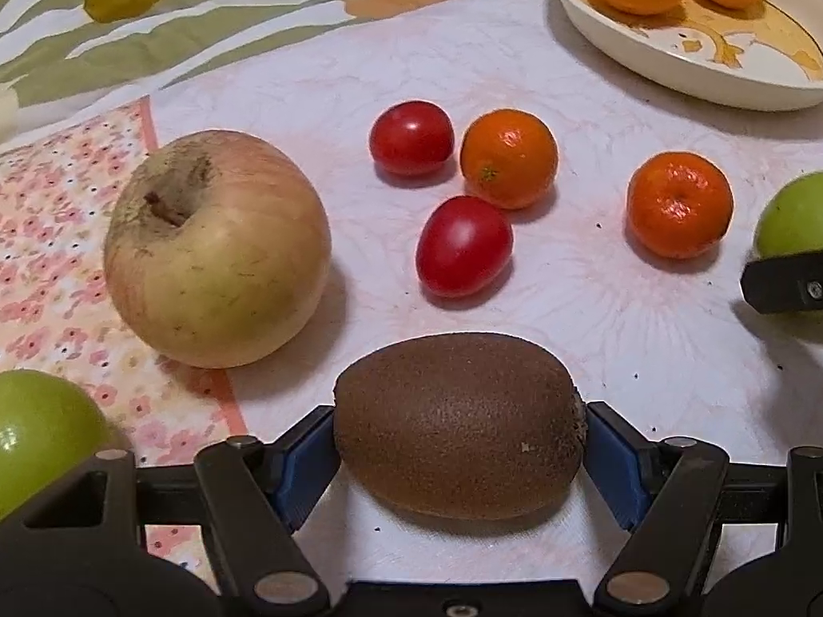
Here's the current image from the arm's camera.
Before the grasp: does the kiwi fit within a 5 inches grip aperture?
Yes
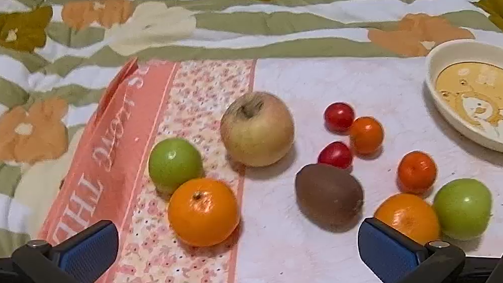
Before the grasp: does the large yellow apple fit within a 3.6 inches grip aperture?
Yes
